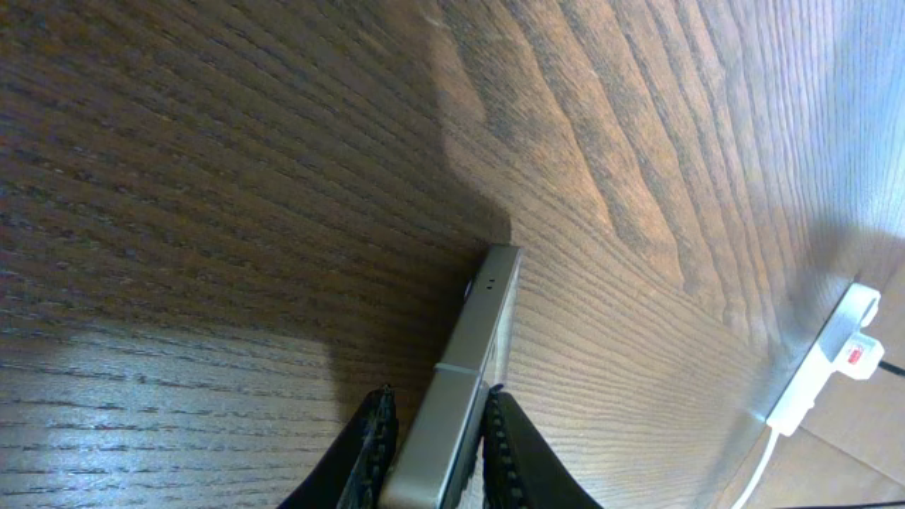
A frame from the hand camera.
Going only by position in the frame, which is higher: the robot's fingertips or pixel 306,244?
Pixel 306,244
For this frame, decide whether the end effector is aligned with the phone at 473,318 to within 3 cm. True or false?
True
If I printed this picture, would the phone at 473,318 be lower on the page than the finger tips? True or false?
False
